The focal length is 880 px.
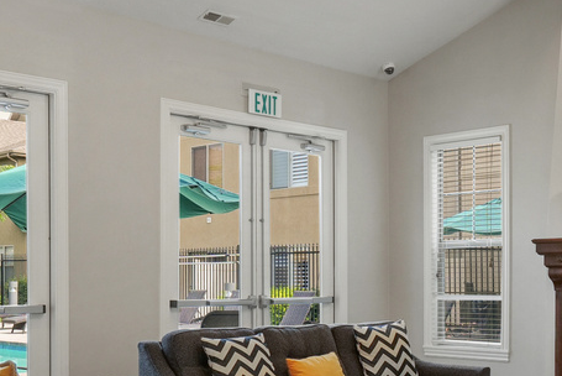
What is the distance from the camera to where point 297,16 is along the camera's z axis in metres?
6.45

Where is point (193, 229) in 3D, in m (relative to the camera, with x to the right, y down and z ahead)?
(-0.63, 0.30, 6.39)

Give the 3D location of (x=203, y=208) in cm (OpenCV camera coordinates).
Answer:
(-56, 15, 646)

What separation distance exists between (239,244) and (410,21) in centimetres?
216

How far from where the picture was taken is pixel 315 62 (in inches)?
282

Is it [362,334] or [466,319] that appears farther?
[466,319]

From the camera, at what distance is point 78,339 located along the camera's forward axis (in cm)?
560

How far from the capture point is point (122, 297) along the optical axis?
5863 millimetres

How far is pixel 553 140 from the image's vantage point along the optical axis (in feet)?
20.4

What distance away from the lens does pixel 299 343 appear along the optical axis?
5531mm

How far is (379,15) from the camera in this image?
6.65 m

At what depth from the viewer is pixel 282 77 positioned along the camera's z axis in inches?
274

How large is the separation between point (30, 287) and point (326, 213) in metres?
2.63

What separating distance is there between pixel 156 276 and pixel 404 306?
2.37 meters

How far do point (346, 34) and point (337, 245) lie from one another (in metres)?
1.69

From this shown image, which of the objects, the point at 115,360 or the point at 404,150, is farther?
the point at 404,150

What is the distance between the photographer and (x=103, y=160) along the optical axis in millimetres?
5836

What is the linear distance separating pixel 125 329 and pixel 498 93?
3.40 meters

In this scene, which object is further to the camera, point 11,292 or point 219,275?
point 219,275

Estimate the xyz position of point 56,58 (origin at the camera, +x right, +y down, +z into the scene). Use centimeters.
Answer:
(-137, -78, 568)

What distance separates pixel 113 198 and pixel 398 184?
8.91ft
